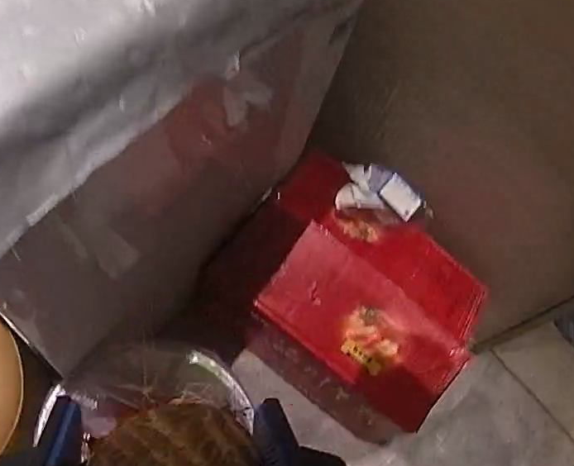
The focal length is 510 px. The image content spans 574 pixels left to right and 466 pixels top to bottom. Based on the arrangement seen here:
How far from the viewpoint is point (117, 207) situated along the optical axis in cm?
36.2

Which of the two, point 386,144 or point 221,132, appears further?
point 386,144

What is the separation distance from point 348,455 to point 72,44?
842 mm

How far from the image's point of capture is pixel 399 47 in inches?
27.73

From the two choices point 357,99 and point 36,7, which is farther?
point 357,99

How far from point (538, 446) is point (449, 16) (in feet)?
2.90

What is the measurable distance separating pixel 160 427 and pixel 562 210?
2.457 ft

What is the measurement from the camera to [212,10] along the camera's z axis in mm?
267

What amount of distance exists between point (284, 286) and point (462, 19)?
45.7 centimetres

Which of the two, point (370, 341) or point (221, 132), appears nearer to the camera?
point (221, 132)

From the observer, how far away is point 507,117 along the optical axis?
0.67 metres

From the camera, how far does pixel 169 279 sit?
0.66 m

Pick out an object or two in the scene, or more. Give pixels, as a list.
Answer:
- floor (359, 463)

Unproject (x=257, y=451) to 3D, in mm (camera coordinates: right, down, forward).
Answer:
(-5, 47, 103)

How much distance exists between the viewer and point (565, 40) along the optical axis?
53.5 centimetres

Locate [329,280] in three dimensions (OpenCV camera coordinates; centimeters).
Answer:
(6.3, 6.8, 74.6)

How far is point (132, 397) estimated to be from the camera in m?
0.63

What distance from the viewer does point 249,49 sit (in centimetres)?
31.0
